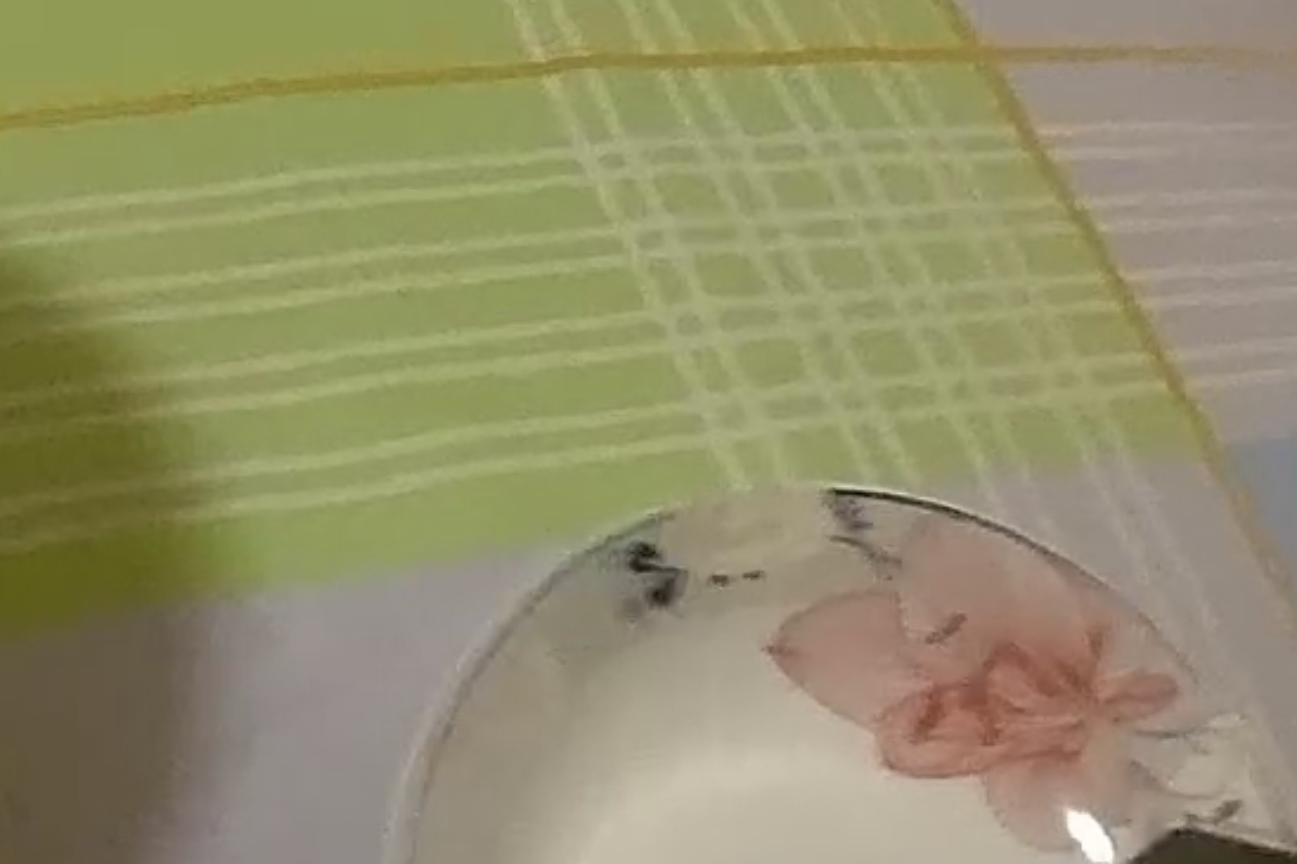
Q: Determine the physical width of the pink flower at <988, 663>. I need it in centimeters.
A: Best guess: 2.9 centimeters.
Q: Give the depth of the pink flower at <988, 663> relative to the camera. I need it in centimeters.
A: Looks like 19.6 centimeters.
